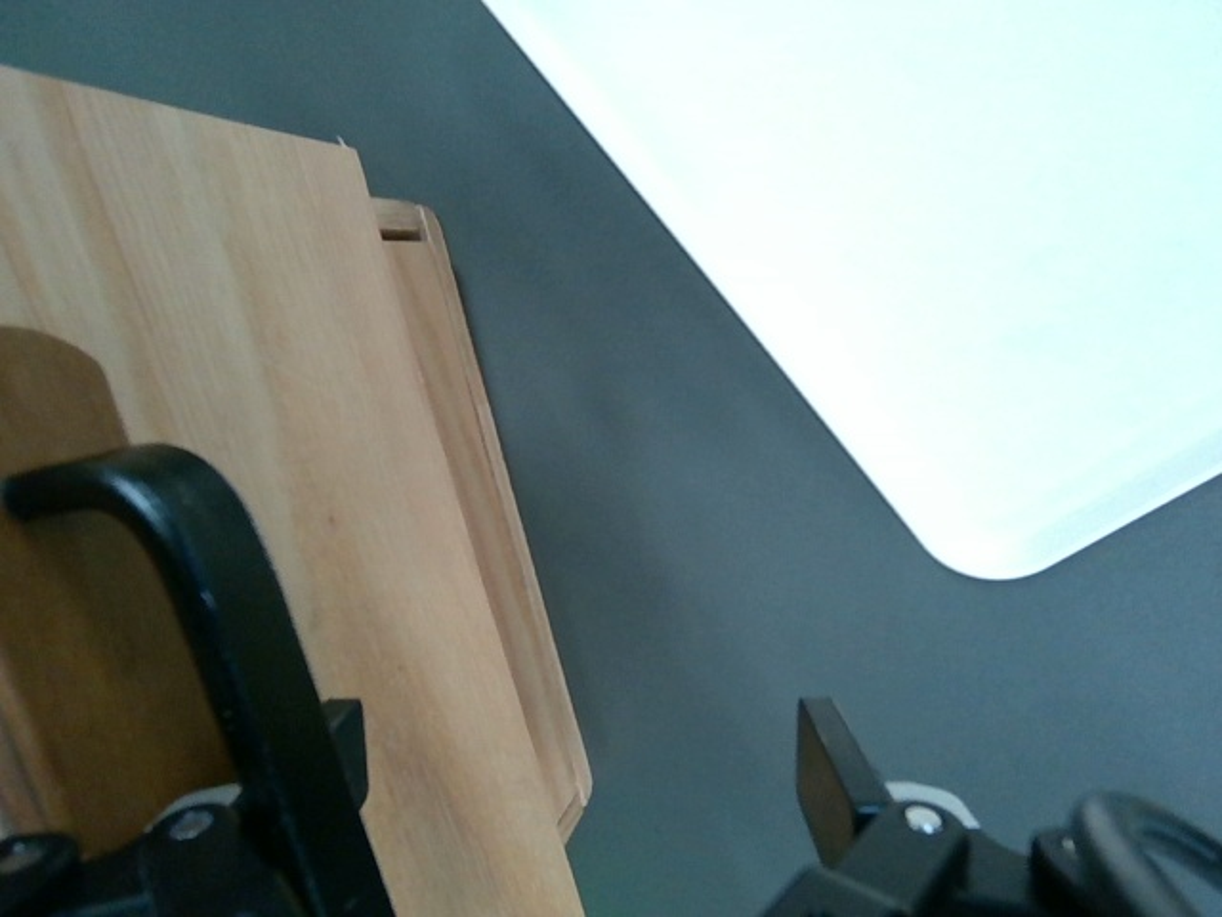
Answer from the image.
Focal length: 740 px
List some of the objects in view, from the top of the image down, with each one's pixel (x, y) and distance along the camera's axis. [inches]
white plastic tray: [982, 241]; 11.6 in
light wooden box: [241, 298]; 6.7 in

